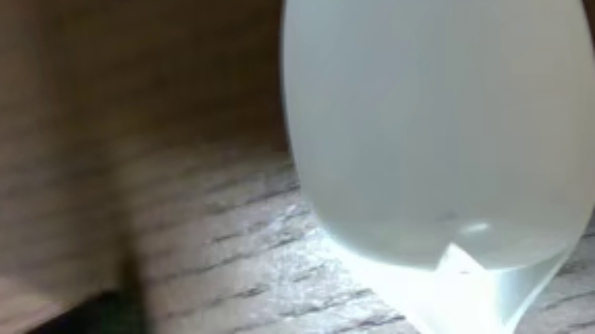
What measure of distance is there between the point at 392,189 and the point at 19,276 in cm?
5.6

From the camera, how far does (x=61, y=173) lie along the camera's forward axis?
0.097 m

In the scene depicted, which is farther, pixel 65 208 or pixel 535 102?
pixel 65 208

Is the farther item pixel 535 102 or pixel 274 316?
pixel 274 316

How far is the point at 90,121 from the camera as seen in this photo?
0.093 meters

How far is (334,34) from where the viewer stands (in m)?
0.080

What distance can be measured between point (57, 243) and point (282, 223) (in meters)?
0.033

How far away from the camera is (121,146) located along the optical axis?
0.307 feet

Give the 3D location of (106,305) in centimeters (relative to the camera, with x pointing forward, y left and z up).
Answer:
(9.6, 2.4, -1.8)

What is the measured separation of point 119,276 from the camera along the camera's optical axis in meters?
0.104

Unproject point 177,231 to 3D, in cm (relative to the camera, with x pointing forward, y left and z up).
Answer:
(9.8, 1.6, -0.9)

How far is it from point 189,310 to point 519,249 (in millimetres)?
48

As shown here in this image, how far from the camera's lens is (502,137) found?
81 millimetres

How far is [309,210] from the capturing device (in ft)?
0.302

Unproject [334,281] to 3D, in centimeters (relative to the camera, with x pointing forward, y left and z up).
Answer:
(9.7, -0.6, -1.6)

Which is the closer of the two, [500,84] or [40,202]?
[500,84]

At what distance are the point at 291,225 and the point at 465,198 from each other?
2.4 cm

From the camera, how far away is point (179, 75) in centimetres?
8.7

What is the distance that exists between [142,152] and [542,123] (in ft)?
0.170

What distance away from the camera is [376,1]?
7.7cm
